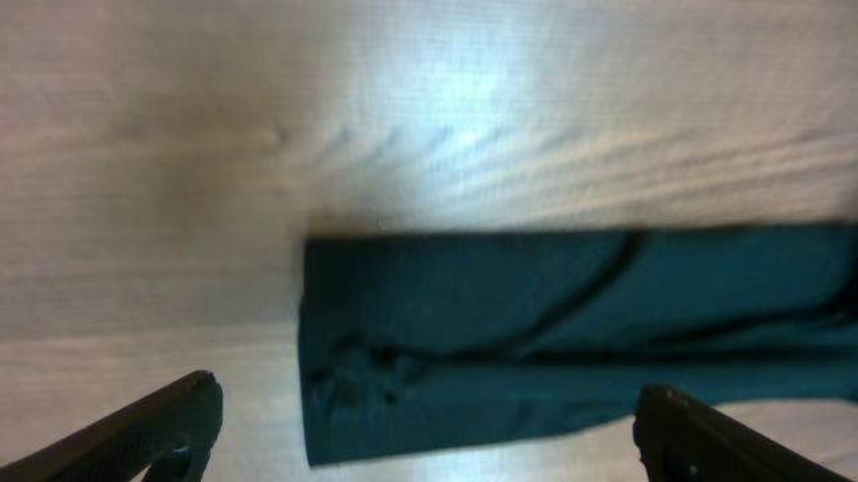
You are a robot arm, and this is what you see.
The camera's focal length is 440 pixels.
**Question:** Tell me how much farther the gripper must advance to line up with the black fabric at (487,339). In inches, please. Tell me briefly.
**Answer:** 6.4in or so.

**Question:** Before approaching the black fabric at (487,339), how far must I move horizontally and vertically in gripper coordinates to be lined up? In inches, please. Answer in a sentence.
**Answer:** It's 1.5in right and 4.5in down in the gripper's frame.

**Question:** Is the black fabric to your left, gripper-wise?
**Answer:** No

